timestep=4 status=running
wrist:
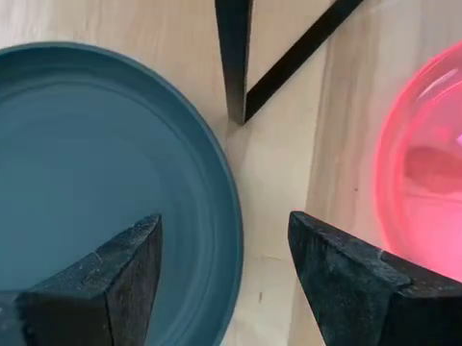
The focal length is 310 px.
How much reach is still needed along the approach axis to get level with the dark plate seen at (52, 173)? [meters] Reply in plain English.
Looks like 0.068 metres.
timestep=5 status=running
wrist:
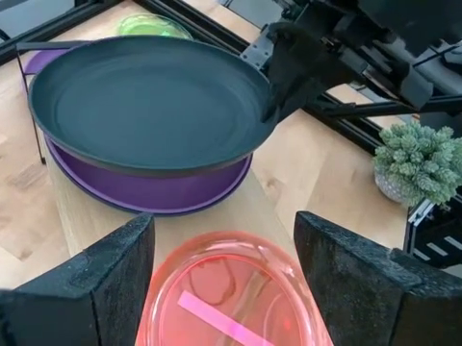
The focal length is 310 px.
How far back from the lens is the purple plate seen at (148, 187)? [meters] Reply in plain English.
That's 0.264 metres.
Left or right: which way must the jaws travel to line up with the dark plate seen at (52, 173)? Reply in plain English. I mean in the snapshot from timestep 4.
Left, I think.
